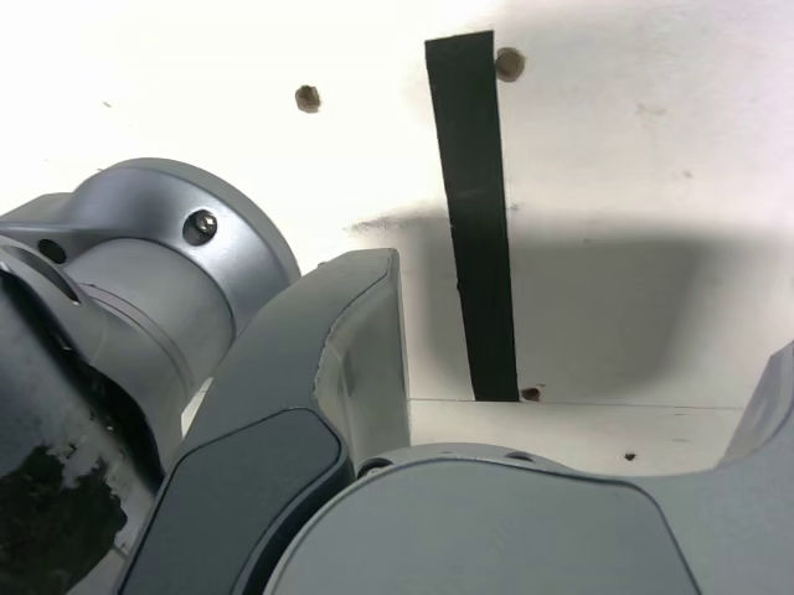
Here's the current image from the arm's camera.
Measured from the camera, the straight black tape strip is 0.144 meters away.
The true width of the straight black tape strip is 0.019 meters.
